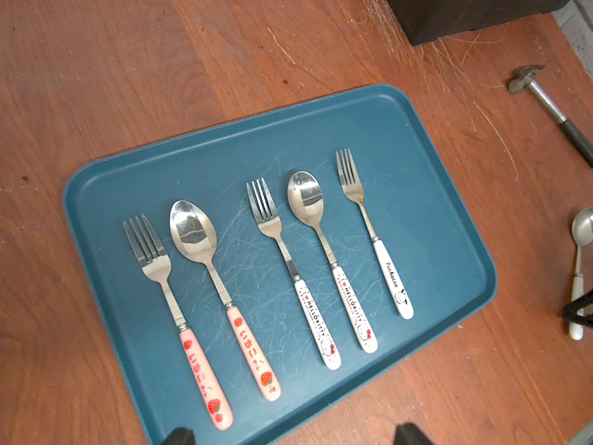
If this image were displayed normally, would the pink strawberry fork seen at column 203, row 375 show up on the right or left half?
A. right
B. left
B
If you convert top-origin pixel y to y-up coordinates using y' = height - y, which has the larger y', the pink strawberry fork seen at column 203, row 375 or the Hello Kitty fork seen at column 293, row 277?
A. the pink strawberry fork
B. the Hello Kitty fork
B
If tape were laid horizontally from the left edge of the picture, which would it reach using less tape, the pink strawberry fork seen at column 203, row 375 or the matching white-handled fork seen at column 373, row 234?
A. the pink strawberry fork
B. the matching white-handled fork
A
